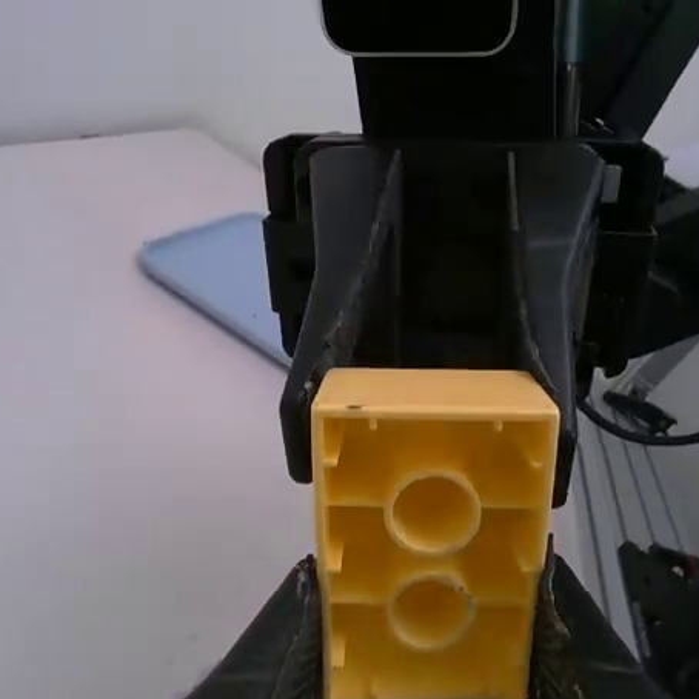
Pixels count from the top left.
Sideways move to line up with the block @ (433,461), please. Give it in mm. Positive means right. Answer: +3
